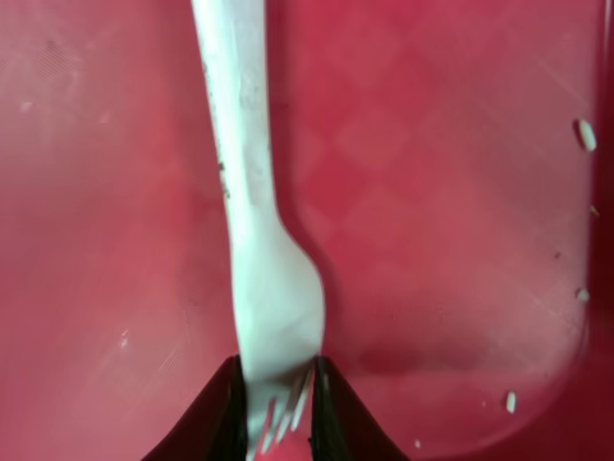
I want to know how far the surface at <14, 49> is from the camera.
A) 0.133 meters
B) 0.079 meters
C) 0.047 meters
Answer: B)
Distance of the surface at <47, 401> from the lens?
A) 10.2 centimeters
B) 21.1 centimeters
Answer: A)
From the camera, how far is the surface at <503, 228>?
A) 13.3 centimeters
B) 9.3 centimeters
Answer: B)
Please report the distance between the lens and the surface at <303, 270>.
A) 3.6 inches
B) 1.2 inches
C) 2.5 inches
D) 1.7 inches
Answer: A)
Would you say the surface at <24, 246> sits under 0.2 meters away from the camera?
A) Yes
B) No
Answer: A)
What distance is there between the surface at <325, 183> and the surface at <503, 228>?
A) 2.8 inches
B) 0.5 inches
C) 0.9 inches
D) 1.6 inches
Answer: D)
